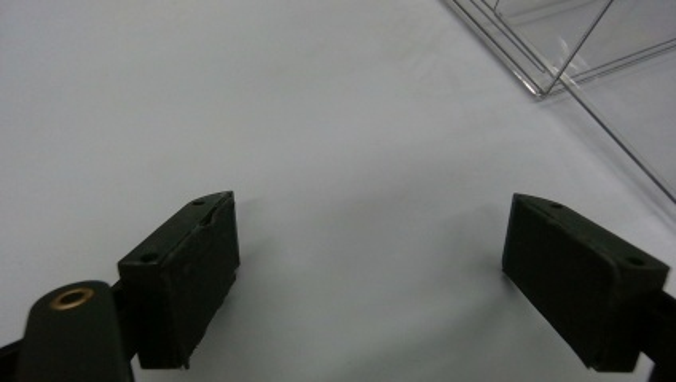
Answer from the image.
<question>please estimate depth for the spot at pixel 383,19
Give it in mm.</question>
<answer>The camera is 161 mm from the spot at pixel 383,19.</answer>
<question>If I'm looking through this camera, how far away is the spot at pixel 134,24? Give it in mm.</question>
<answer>Somewhere near 161 mm.</answer>
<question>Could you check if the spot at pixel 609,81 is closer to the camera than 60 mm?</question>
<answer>No.</answer>
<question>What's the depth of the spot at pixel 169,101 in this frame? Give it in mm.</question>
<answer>138 mm, roughly.</answer>
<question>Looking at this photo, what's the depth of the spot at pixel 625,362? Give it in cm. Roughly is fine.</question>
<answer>It's about 6 cm away.</answer>
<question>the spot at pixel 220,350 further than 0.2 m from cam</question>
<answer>No.</answer>
